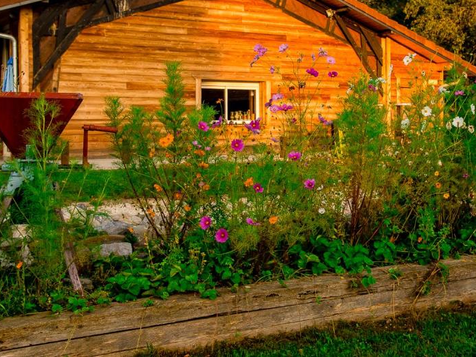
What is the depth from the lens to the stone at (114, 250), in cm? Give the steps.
Edges: (100, 249), (132, 249)
Actual span across the view ≈ 19.6 cm
Apparent span = 132 − 100 = 32 px
Focal length ≈ 550 px
Distance = focal length × actual span / apparent span = 550 × 19.6 / 32 = 336.9 cm
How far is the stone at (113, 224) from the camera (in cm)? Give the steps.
Edges: (92, 221), (127, 230)
Actual span across the view ≈ 28.3 cm
Apparent span = √((127 − 92)² + (230 − 221)²) = 36 px
Distance = focal length × actual span / apparent span = 550 × 28.3 / 36 = 432.4 cm
